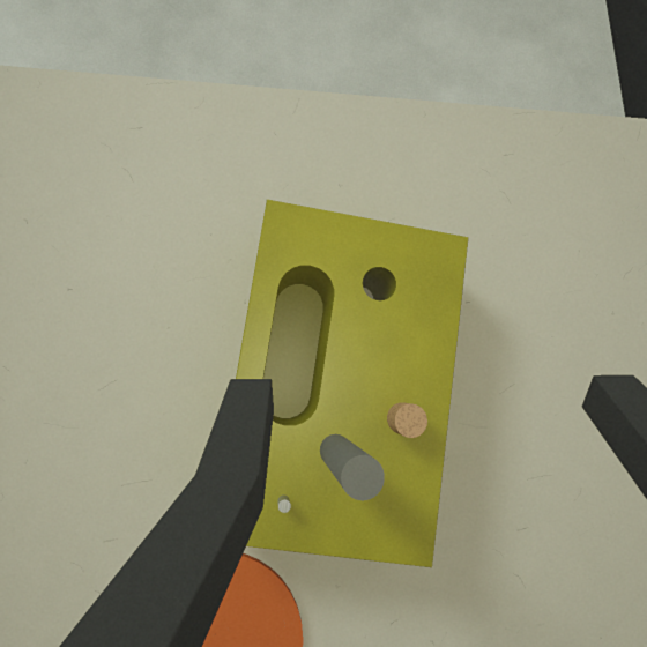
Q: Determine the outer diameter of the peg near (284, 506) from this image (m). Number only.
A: 0.005
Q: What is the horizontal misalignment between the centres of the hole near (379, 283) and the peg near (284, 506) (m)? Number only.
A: 0.104
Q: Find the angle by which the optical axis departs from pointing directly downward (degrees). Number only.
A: 10
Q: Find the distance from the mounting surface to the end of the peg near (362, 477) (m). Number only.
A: 0.059
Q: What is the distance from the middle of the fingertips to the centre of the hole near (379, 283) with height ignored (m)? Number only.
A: 0.049
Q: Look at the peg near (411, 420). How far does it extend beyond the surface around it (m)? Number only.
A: 0.013
